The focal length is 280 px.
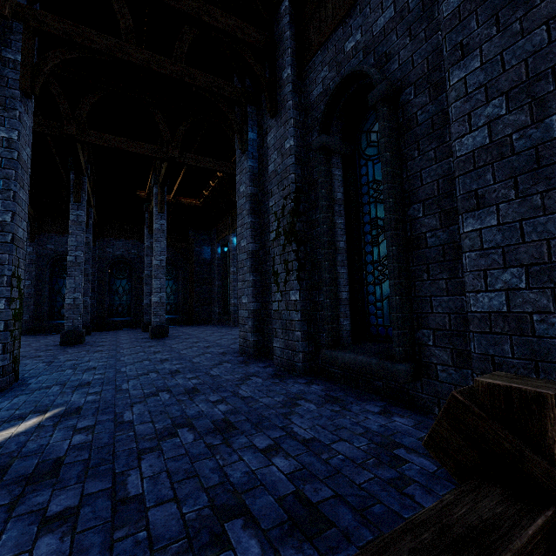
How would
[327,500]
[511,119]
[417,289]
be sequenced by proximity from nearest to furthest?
1. [327,500]
2. [511,119]
3. [417,289]

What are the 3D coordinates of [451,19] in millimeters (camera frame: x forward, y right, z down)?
(2784, 1734, -2579)

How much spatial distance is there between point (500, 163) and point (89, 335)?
1660 cm

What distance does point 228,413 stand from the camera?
11.0 ft

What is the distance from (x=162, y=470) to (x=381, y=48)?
556 centimetres

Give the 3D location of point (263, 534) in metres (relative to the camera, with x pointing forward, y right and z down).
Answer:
(1.57, -0.08, 1.45)

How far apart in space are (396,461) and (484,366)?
114cm

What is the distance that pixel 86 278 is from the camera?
561 inches

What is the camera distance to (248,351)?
6898 mm

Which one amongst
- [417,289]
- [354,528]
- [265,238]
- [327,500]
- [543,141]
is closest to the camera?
[354,528]

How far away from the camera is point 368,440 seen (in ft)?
8.53

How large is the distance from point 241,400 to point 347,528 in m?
2.39

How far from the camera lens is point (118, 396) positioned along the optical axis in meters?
4.15

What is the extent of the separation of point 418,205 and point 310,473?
9.96 feet

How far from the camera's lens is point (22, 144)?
5139 millimetres

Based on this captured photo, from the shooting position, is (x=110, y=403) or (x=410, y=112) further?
(x=110, y=403)

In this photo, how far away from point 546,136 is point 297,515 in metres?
3.23

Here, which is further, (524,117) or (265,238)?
(265,238)

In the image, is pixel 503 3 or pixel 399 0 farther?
pixel 399 0

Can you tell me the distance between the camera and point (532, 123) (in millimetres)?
2224

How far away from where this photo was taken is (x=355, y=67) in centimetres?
393

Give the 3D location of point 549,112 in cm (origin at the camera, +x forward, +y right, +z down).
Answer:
(213, 208, -126)

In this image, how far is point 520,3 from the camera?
2.30 m
